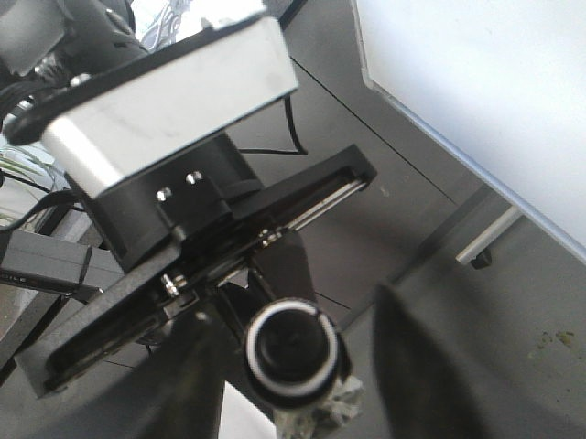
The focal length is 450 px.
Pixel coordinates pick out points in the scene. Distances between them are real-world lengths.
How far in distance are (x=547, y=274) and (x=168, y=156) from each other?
1129mm

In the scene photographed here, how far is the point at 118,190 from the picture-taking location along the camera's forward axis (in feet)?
0.546

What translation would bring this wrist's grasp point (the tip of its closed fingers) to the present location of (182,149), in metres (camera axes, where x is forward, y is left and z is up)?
(0.010, 0.033, 0.049)

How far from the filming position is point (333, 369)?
0.094 meters

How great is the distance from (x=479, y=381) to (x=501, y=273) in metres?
1.165

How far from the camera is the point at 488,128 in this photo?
1.501 ft

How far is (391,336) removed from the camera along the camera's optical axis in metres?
0.090

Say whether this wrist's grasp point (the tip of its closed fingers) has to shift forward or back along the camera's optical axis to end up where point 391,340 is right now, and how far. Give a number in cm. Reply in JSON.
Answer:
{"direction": "back", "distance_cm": 2.8}

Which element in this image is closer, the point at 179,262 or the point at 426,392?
the point at 426,392

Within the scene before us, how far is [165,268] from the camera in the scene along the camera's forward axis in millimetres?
164

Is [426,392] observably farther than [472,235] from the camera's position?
No

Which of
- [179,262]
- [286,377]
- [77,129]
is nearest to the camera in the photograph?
[286,377]

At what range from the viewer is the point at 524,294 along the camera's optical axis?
41.94 inches

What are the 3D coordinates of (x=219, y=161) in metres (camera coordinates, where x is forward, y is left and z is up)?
(0.177, 0.028, 0.019)

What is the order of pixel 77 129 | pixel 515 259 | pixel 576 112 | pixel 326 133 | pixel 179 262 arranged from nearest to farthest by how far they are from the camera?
1. pixel 77 129
2. pixel 179 262
3. pixel 576 112
4. pixel 326 133
5. pixel 515 259

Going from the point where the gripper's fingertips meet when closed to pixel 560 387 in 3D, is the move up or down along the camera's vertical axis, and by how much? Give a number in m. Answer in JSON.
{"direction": "down", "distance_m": 0.330}

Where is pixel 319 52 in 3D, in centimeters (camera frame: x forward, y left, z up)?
(79.6, -5.1, 27.5)

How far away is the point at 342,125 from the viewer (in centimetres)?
91.0

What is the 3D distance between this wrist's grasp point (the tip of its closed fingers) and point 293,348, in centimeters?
2.3

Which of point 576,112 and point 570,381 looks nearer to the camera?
point 576,112

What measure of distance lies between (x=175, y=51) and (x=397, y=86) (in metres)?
0.551

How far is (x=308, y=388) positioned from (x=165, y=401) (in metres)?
0.032

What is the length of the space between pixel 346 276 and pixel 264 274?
1.078 metres

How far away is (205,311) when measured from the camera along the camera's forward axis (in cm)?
19.2

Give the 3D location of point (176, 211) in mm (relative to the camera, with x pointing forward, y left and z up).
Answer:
(157, 39, -1)

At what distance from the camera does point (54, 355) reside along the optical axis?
0.170m

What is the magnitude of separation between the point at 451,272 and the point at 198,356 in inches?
48.13
